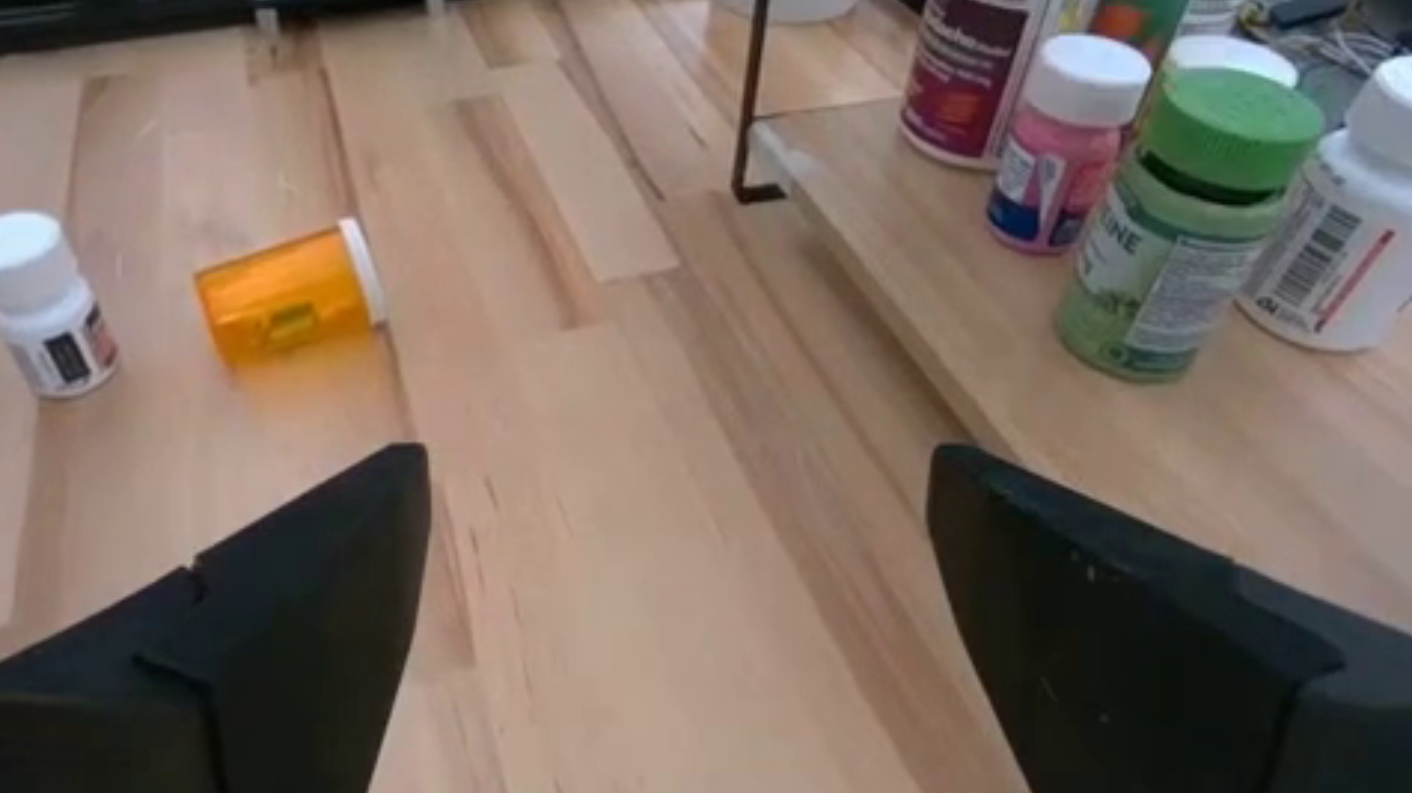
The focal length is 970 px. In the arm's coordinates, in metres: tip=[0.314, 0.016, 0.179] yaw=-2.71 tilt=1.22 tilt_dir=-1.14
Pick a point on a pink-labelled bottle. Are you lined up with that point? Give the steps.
Pink-labelled bottle: pixel (1056, 144)
Where the gripper would land if lowered vertically: below the image
Offset right in the image ≈ 0.155 m
Offset up in the image ≈ 0.237 m
Image right, in the arm's axes = (cos(yaw), sin(yaw)) = (cos(-2.71), sin(-2.71)) = (-0.908, -0.418)
Image up, in the arm's axes = (-sin(yaw), cos(yaw)) = (0.418, -0.908)
Move = offset right × image right + offset up × image up = 0.155 × (-0.908, -0.418) + 0.237 × (0.418, -0.908) = (-0.042, -0.280) m
Goal = tip + move = (0.314, 0.016) + (-0.042, -0.280) = (0.272, -0.264) m
Distance to move = √((-0.042)² + (-0.280)²) = 0.283 m
Lined up (within 0.02 m)? 0.283 ≥ 0.02, so no
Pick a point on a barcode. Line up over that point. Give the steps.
Barcode: pixel (1354, 245)
Where the gripper would land if lowered vertically: below the image
Offset right in the image ≈ 0.238 m
Offset up in the image ≈ 0.185 m
Image right, in the arm's axes = (cos(yaw), sin(yaw)) = (cos(-2.71), sin(-2.71)) = (-0.908, -0.418)
Image up, in the arm's axes = (-sin(yaw), cos(yaw)) = (0.418, -0.908)
Move = offset right × image right + offset up × image up = 0.238 × (-0.908, -0.418) + 0.185 × (0.418, -0.908) = (-0.139, -0.267) m
Goal = tip + move = (0.314, 0.016) + (-0.139, -0.267) = (0.175, -0.251) m
Distance to move = √((-0.139)² + (-0.267)²) = 0.301 m
Lined up already (within 0.02 m)? 0.301 ≥ 0.02, so no
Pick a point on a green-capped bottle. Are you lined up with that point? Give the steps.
Green-capped bottle: pixel (1187, 215)
Where the gripper would land if lowered vertically: below the image
Offset right in the image ≈ 0.167 m
Offset up in the image ≈ 0.170 m
Image right, in the arm's axes = (cos(yaw), sin(yaw)) = (cos(-2.71), sin(-2.71)) = (-0.908, -0.418)
Image up, in the arm's axes = (-sin(yaw), cos(yaw)) = (0.418, -0.908)
Move = offset right × image right + offset up × image up = 0.167 × (-0.908, -0.418) + 0.170 × (0.418, -0.908) = (-0.081, -0.224) m
Goal = tip + move = (0.314, 0.016) + (-0.081, -0.224) = (0.233, -0.208) m
Distance to move = √((-0.081)² + (-0.224)²) = 0.238 m
Lined up (within 0.02 m)? 0.238 ≥ 0.02, so no
